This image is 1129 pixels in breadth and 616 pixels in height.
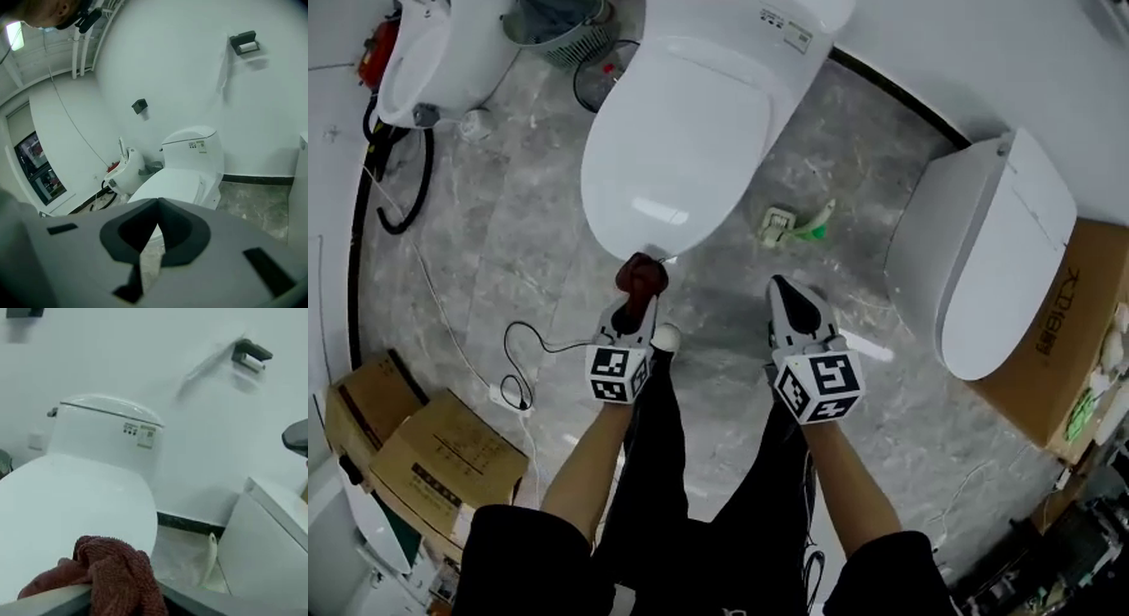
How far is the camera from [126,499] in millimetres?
401

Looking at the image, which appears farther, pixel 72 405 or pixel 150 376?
pixel 150 376

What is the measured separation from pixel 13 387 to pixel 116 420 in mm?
703

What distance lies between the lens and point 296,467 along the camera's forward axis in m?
1.098

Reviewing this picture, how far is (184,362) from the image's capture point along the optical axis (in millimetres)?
858

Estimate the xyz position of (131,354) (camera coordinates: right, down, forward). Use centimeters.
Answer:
(-9.7, -52.4, 82.4)

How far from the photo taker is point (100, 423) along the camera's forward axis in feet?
1.943

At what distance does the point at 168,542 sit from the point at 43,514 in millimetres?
859

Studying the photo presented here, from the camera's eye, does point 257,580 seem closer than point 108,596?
No

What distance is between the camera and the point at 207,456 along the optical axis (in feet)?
3.357

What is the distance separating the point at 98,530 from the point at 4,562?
0.157 metres

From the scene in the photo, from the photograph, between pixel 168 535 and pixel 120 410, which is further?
pixel 168 535

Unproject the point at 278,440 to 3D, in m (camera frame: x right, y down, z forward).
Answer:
(0.759, -0.149, 1.026)

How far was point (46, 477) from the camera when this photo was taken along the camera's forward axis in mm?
376

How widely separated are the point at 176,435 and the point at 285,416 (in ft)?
2.227

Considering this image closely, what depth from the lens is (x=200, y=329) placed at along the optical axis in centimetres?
80.8

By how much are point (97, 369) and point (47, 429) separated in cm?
41.2

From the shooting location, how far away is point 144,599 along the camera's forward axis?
65mm

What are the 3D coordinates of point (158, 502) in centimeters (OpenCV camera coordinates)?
(3.2, 24.8, 108.8)

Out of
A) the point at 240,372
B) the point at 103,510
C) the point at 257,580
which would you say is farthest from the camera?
the point at 240,372

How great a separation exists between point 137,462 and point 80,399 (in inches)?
11.28

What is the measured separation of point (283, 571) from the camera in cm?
55.0

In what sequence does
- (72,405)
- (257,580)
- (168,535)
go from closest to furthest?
(72,405)
(257,580)
(168,535)
